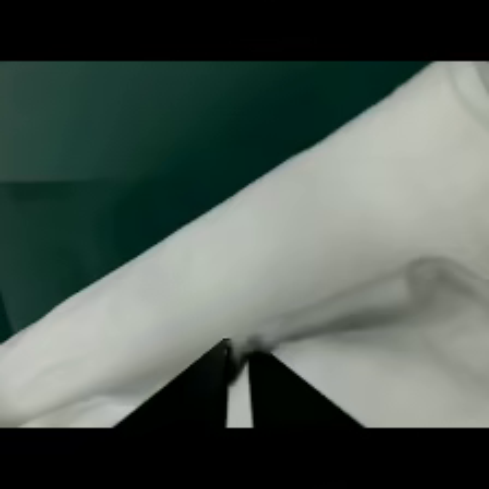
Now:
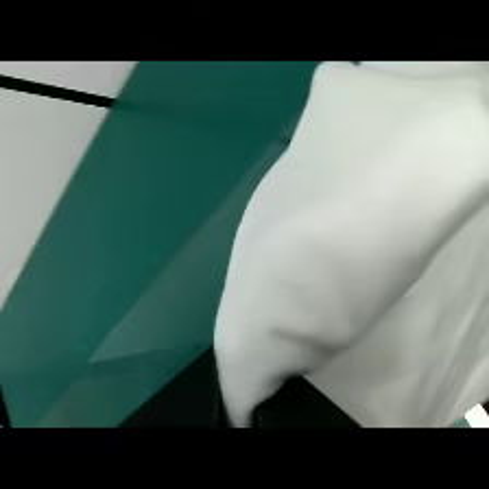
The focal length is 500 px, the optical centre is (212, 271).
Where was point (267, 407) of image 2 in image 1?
on the gripper
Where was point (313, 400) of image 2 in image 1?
on the gripper
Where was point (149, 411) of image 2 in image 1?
on the gripper
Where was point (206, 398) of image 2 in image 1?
on the gripper
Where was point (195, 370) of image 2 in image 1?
on the gripper
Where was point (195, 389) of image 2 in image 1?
on the gripper
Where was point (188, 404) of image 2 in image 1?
on the gripper
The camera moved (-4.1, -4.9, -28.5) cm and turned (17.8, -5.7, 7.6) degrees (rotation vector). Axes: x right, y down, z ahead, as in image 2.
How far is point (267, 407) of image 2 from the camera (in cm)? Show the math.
Same point in image 1: it moves with the camera, so can't triangulate
Estimated depth ≈ 12.4 cm
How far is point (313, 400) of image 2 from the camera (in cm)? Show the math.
Same point in image 1: it moves with the camera, so can't triangulate
Estimated depth ≈ 12.0 cm
